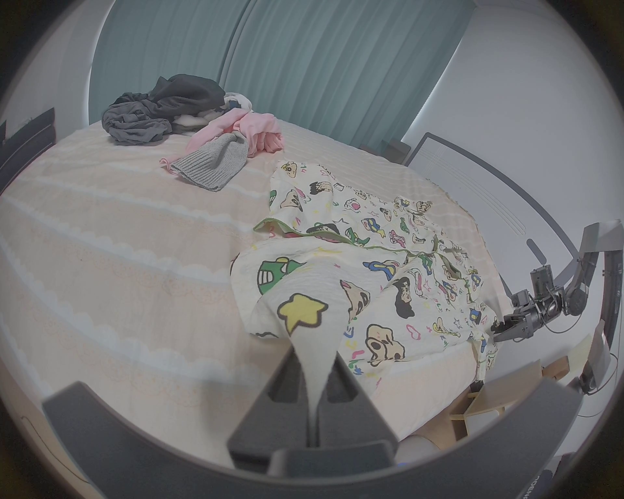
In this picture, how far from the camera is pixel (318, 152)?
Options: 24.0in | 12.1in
24.0in
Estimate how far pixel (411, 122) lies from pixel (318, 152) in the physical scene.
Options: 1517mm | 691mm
1517mm
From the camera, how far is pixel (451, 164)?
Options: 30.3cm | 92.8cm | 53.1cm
92.8cm
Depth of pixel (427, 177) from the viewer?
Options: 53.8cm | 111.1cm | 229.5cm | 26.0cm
111.1cm
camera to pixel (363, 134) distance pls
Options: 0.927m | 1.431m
1.431m
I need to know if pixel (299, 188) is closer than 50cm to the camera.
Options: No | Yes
Yes
